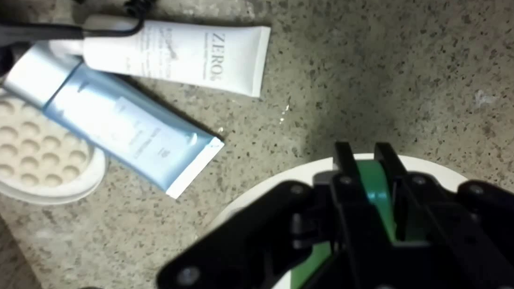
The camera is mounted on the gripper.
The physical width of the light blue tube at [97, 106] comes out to 44mm.
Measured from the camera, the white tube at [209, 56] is 193mm away.
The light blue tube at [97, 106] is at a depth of 202mm.
